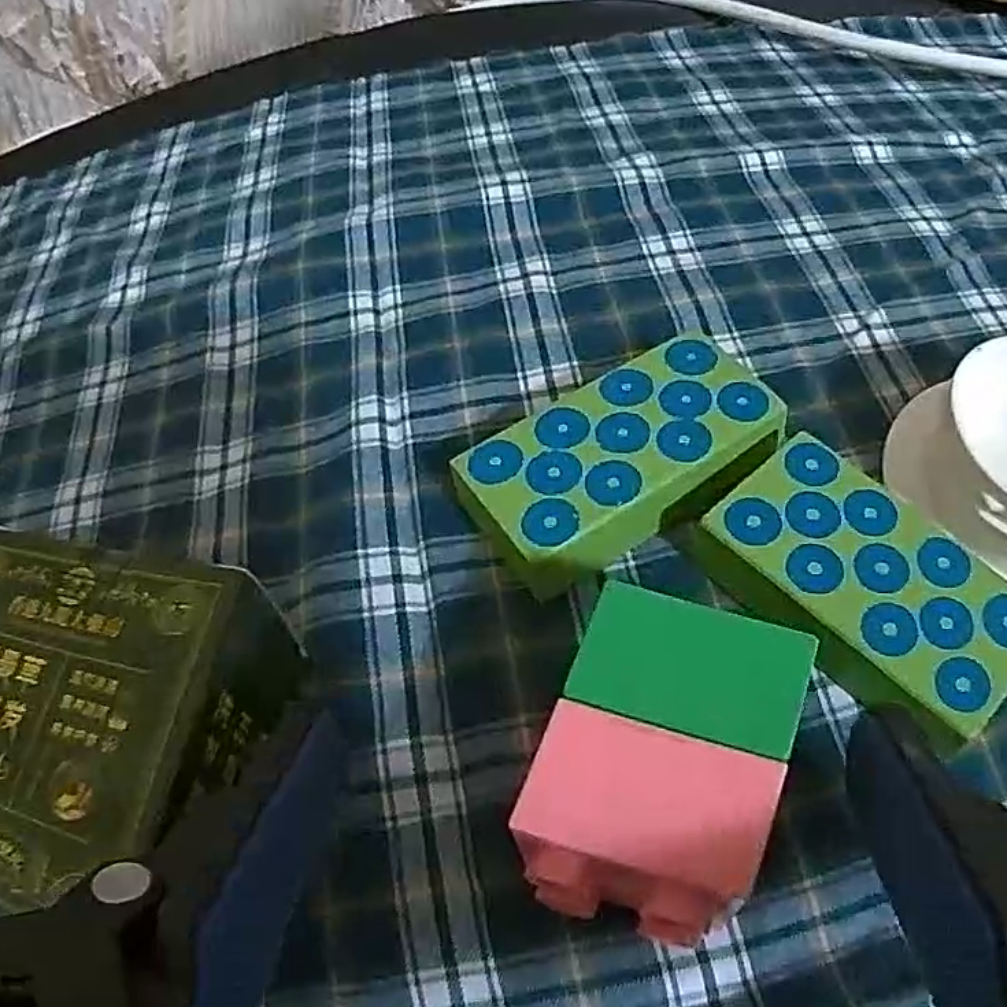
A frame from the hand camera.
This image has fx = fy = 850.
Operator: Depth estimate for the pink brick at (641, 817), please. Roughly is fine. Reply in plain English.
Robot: The distance between the lens and the pink brick at (641, 817) is 10 centimetres.
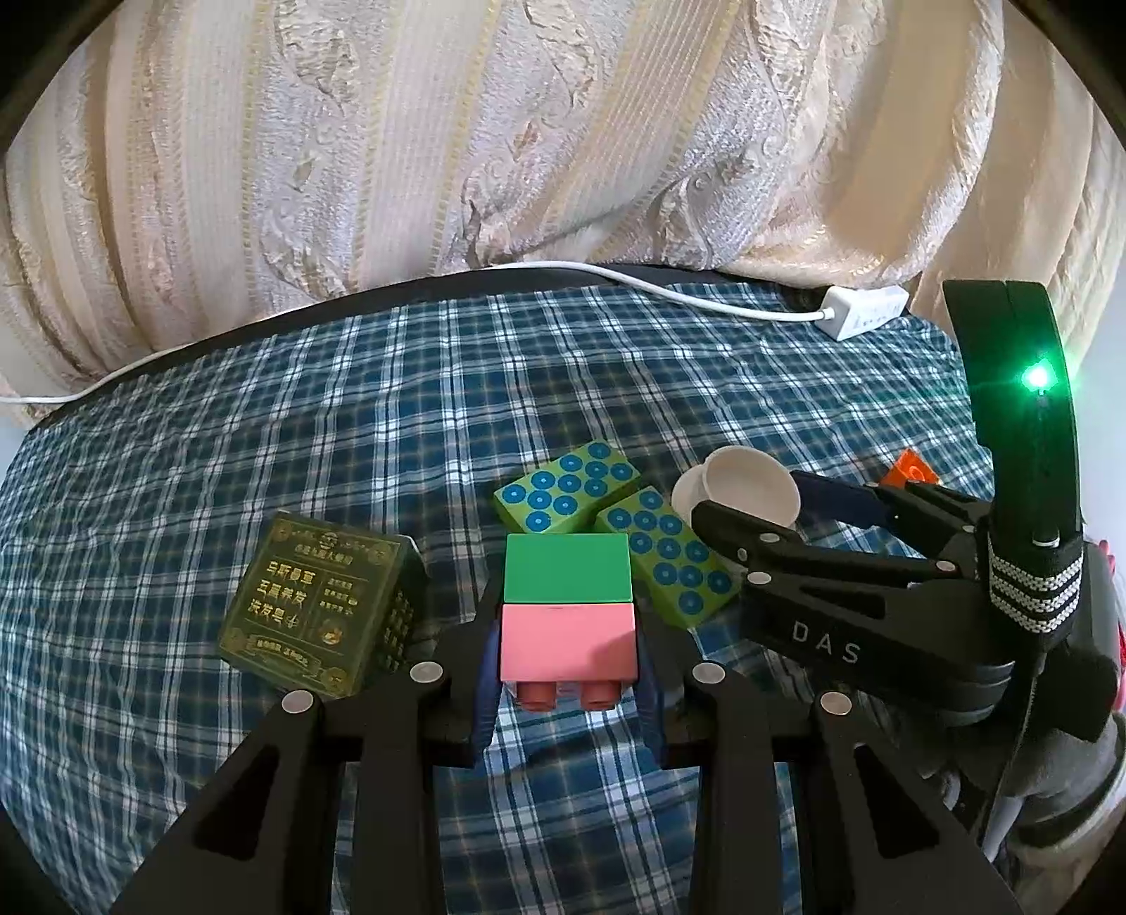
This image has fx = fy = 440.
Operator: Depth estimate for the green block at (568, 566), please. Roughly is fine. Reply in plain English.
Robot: The distance between the lens and the green block at (568, 566) is 11 centimetres.
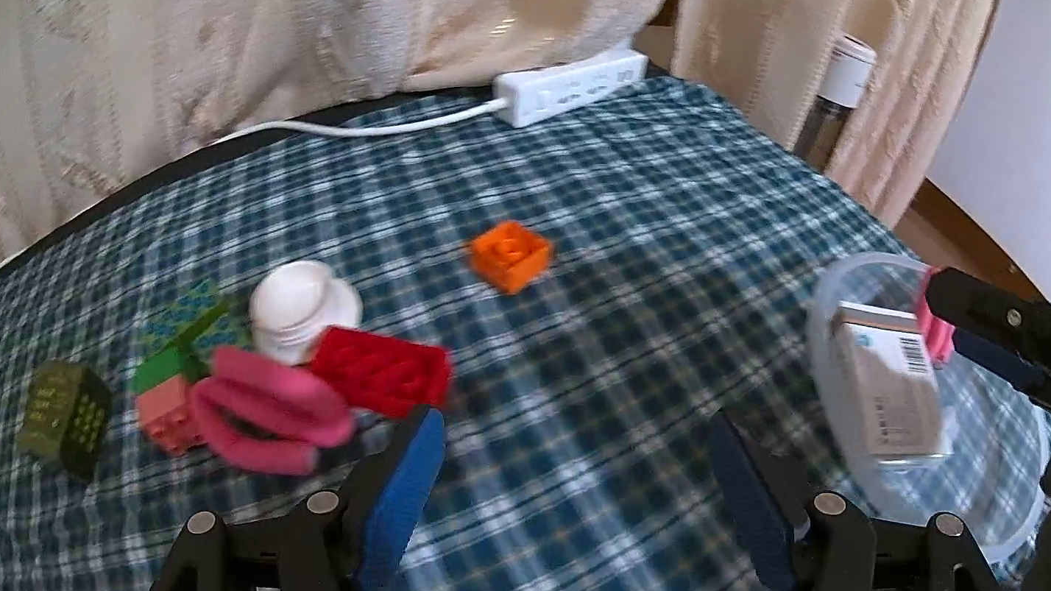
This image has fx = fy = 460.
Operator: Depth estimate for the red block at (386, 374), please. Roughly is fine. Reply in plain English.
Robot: The distance between the lens and the red block at (386, 374) is 19 centimetres.
